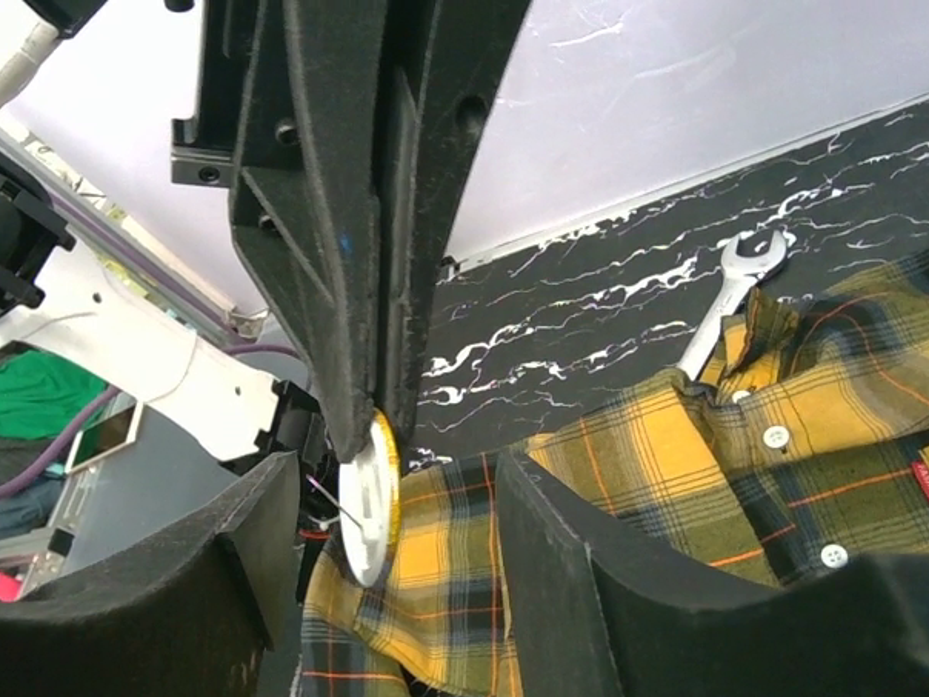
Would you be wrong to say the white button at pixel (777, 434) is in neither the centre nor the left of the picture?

No

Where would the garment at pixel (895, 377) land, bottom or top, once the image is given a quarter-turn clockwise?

Bottom

